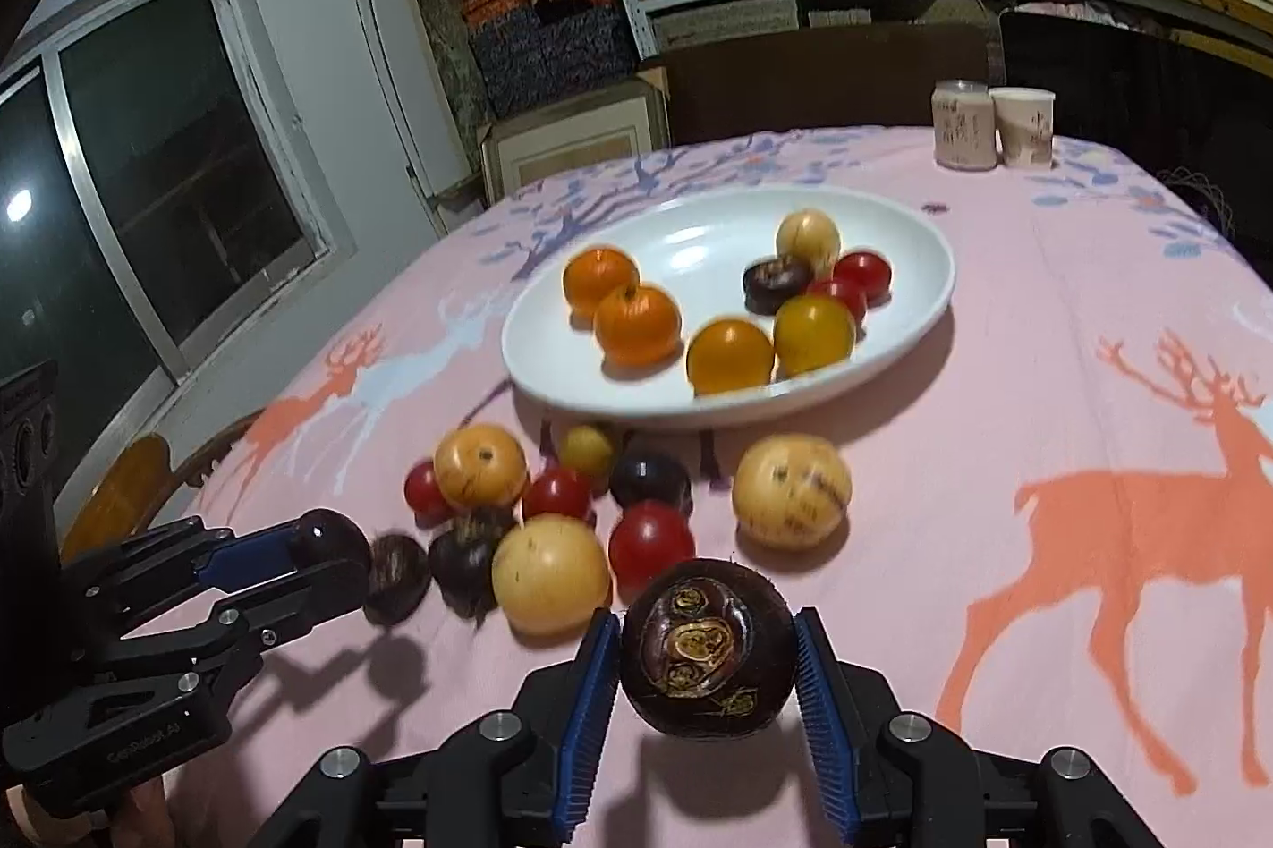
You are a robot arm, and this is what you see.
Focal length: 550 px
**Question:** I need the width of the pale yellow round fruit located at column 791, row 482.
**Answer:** 4.1 centimetres

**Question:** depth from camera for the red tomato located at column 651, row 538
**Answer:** 18.2 centimetres

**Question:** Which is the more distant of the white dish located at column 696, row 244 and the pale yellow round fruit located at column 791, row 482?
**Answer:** the white dish

